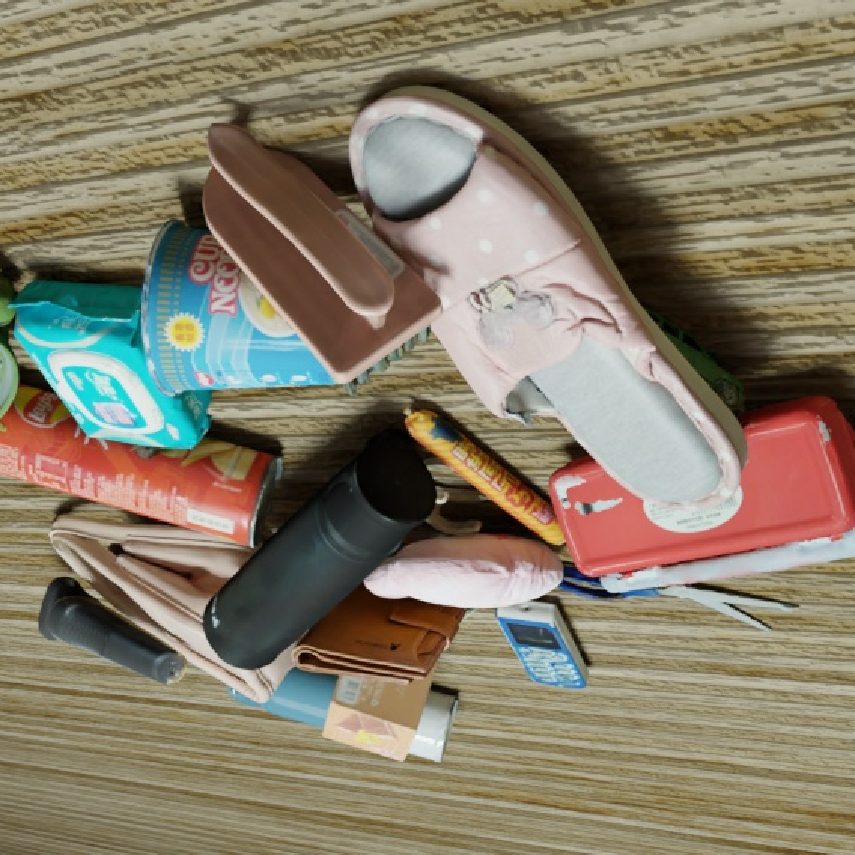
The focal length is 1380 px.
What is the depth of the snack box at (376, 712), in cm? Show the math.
Opposite edges: (332, 694), (419, 722)
Real size across the view ≈ 7.9 cm
Size in pixels = √((419 − 332)² + (722 − 694)²) = 91 px
Distance from the camera = focal length × real size ÷ size in pixels = 1380 × 7.9 ÷ 91 = 119.8 cm
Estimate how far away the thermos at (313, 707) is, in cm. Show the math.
Opposite edges: (230, 690), (444, 752)
Real size across the view ≈ 21.2 cm
Size in pixels = √((444 − 230)² + (752 − 690)²) = 223 px
Distance from the camera = focal length × real size ÷ size in pixels = 1380 × 21.2 ÷ 223 = 131.2 cm
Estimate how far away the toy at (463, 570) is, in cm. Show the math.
Opposite edges: (366, 576), (562, 575)
Real size across the view ≈ 14.0 cm
Size in pixels = √((562 − 366)² + (576 − 575)²) = 196 px
Distance from the camera = focal length × real size ÷ size in pixels = 1380 × 14.0 ÷ 196 = 98.6 cm
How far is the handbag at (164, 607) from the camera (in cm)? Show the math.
Opposite edges: (57, 516), (282, 679)
Real size across the view ≈ 23.9 cm
Size in pixels = √((282 − 57)² + (679 − 516)²) = 278 px
Distance from the camera = focal length × real size ÷ size in pixels = 1380 × 23.9 ÷ 278 = 118.6 cm
